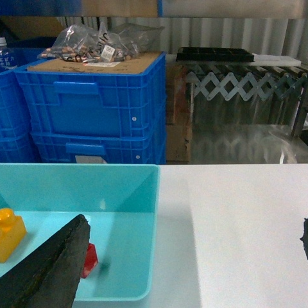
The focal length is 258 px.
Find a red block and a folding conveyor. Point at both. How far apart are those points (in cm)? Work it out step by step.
Red block: at (91, 260), depth ≈ 36.3 cm
Folding conveyor: at (251, 84), depth ≈ 151.4 cm
Offset across the image ≈ 83.1 cm
Depth offset = 151.4 − 36.3 = 115.1 cm
Total distance = √(offset across the image² + depth offset²) = √(83.1² + 115.1²) = 142.0 cm
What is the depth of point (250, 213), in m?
0.493
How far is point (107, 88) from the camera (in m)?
0.596
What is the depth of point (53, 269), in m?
0.072
